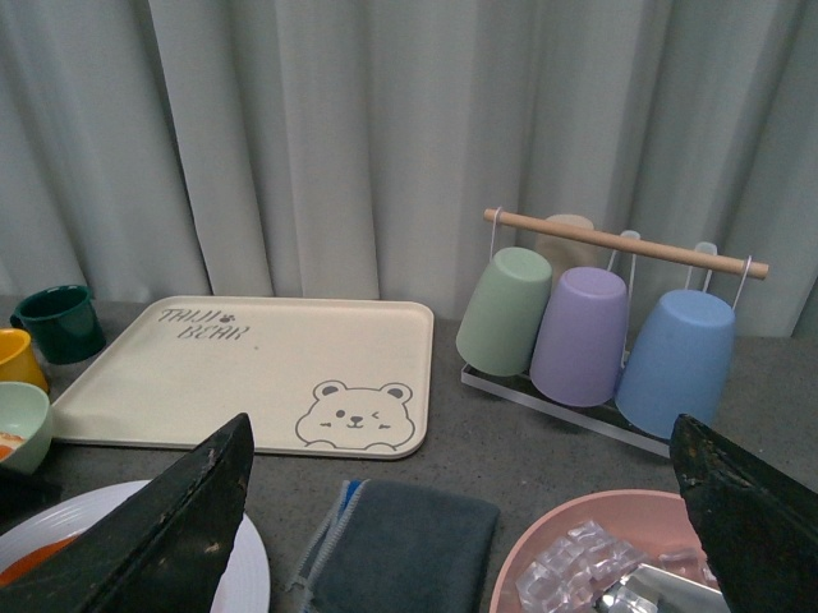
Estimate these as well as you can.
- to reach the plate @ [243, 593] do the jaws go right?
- nope
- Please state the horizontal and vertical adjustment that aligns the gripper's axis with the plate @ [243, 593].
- left by 0.12 m, then down by 0.27 m
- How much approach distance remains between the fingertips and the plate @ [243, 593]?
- approx. 0.13 m
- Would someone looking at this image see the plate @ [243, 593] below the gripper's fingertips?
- yep
